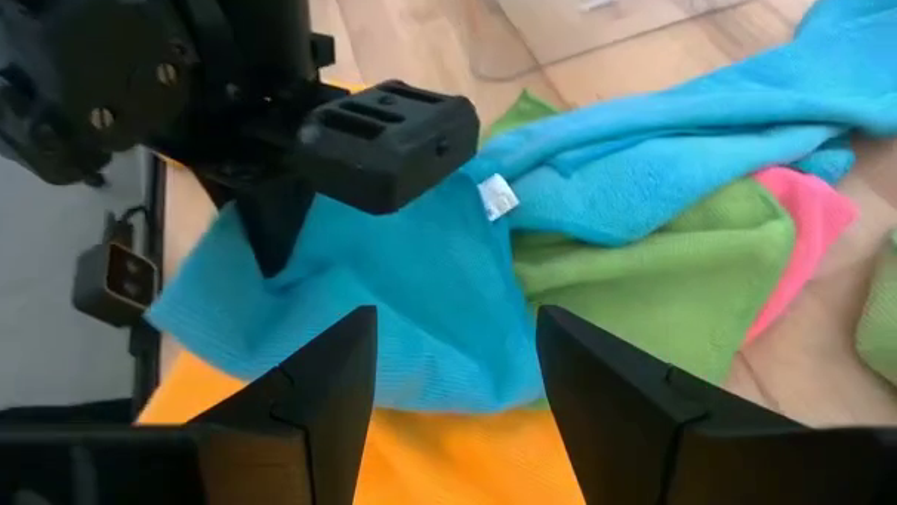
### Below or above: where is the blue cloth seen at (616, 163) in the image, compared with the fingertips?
Above

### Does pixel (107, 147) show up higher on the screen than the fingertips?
Yes

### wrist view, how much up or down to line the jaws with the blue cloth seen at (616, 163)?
0.5 centimeters up

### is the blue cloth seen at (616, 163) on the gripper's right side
Yes

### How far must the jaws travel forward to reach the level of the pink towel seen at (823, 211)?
12.6 centimeters

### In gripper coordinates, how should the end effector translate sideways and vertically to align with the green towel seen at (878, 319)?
19.9 centimeters to the right, 5.3 centimeters down

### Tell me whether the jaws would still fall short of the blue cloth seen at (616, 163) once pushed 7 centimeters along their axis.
Yes

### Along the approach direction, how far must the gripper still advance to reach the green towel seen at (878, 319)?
9.5 centimeters

